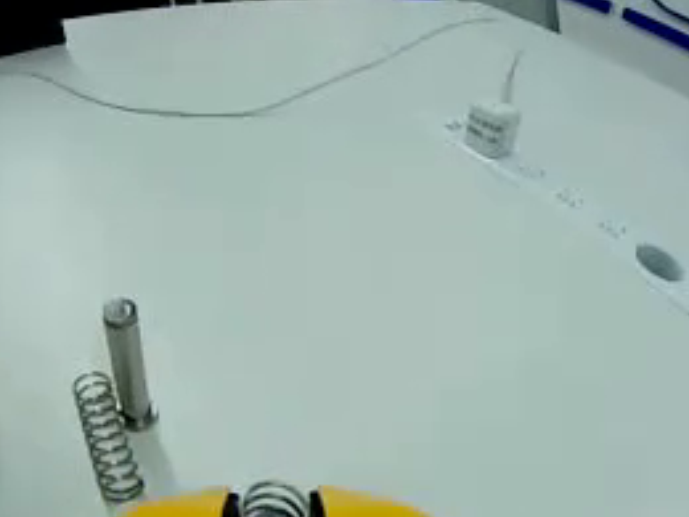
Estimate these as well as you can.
What distance separates the spot at column 94, row 231 from the camera? A rough figure will do.
29 cm
What is the range offset of the spot at column 473, row 277 behind the spot at column 600, row 372? A rough figure will do.
5 cm
When you look at this photo, can you tell me which of the two, the spot at column 539, row 213 or the spot at column 372, row 72, is positioned farther away from the camera that took it?
The spot at column 372, row 72
Roughly how far is the spot at column 539, row 213 from the spot at column 600, row 372 in the actual scene? A rough figure will do.
15 cm
I want to know how far the spot at column 94, row 231 is from the spot at column 608, row 128. A rough figure will do.
52 cm
Which object, the spot at column 608, row 128 or the spot at column 478, row 239, has more distance to the camera?
The spot at column 608, row 128
